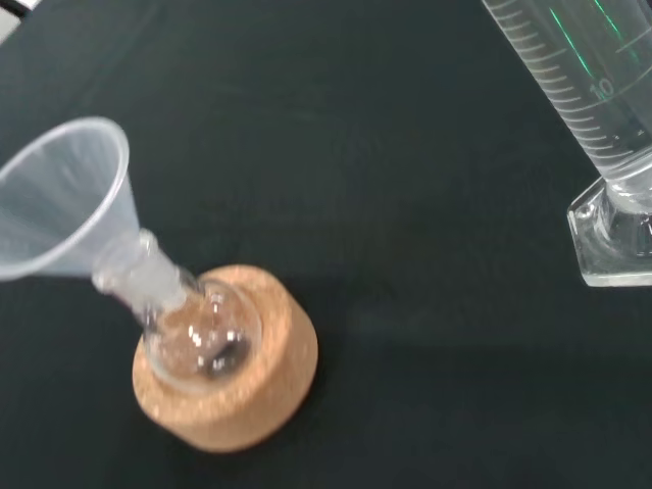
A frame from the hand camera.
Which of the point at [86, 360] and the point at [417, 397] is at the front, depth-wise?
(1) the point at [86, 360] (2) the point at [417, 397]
2
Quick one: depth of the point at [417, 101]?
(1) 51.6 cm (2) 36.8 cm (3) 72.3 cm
2
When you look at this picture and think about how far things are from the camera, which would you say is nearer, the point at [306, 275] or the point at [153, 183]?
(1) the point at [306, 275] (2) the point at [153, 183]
1
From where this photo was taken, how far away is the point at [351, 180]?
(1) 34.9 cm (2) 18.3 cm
1
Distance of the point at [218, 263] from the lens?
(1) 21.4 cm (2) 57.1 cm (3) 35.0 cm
3
